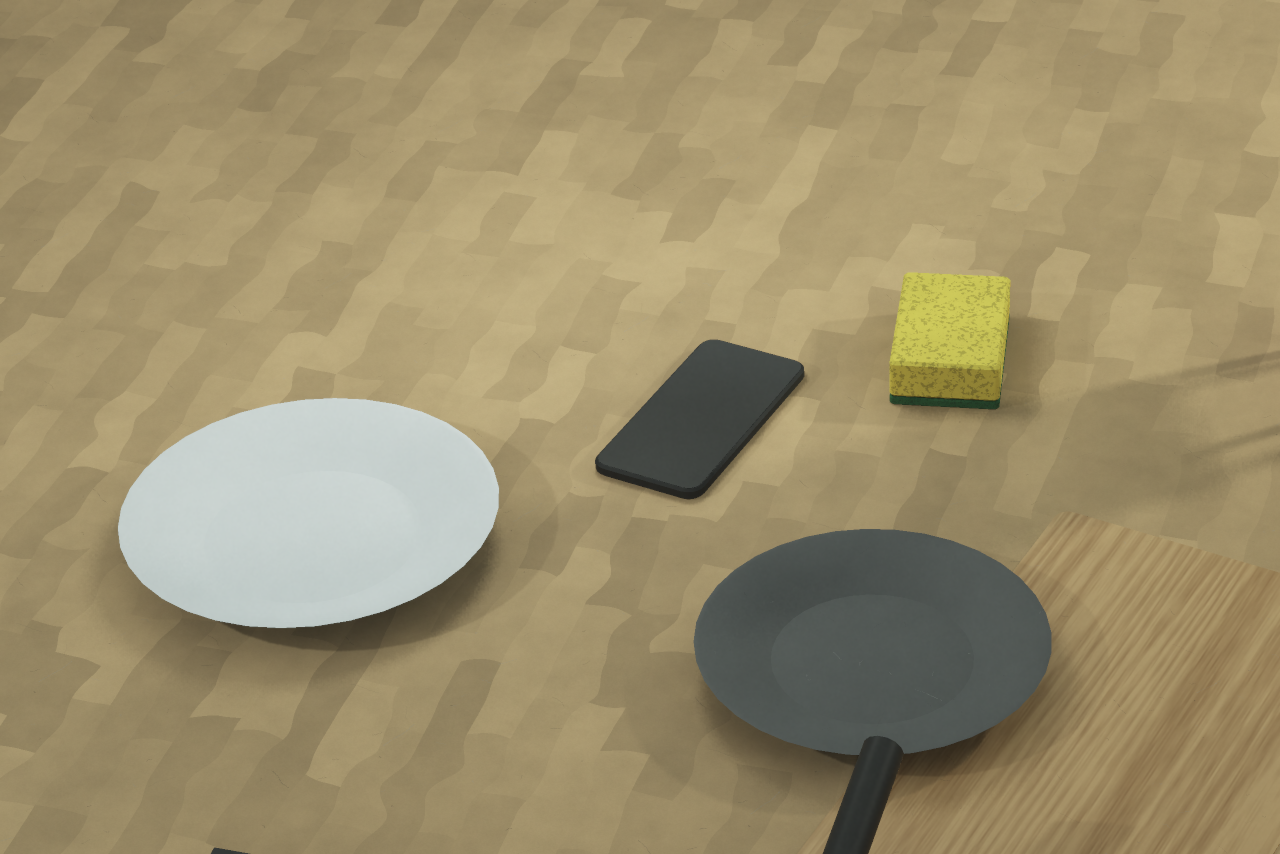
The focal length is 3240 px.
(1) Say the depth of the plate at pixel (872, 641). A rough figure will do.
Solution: around 1.8 metres
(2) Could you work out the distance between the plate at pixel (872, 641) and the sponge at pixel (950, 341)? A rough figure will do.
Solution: around 0.3 metres
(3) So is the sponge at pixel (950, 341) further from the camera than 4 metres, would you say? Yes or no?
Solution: no
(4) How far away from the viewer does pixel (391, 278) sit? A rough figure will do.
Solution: around 2.2 metres
